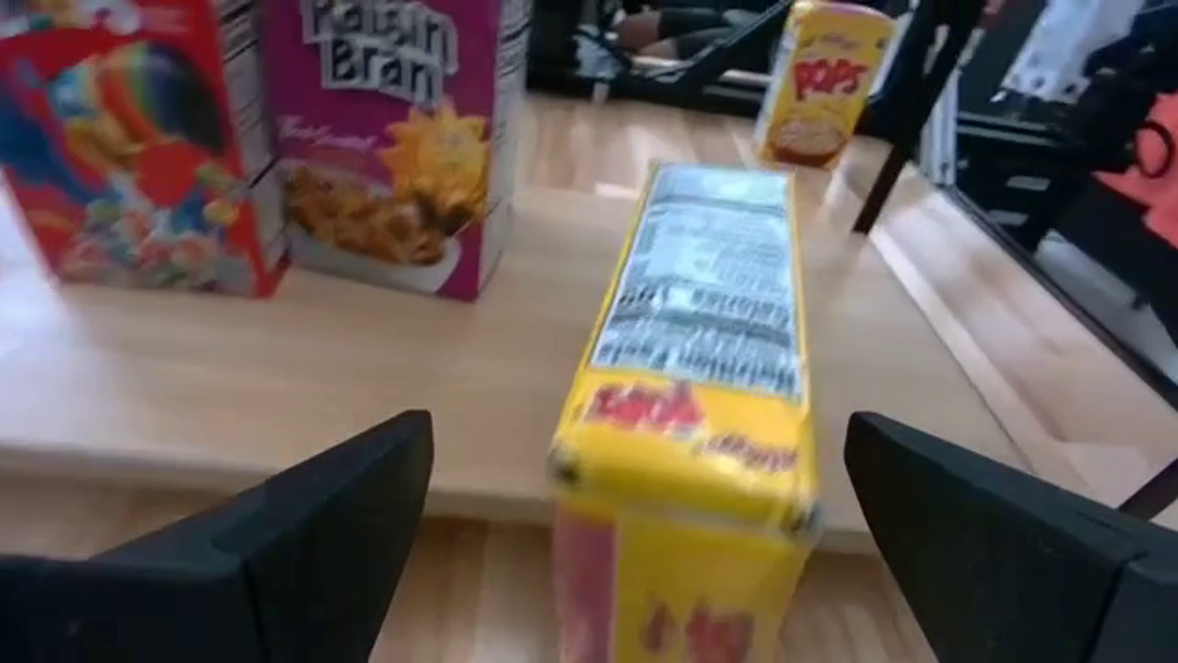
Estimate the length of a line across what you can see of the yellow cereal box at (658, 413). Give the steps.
True span ≈ 4.0 cm
Edges: (564, 413), (810, 413)
Span in pixels = 810 - 564 = 246 px
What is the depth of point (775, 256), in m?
0.132
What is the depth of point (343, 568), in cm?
7.5
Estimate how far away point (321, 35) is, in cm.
17.8
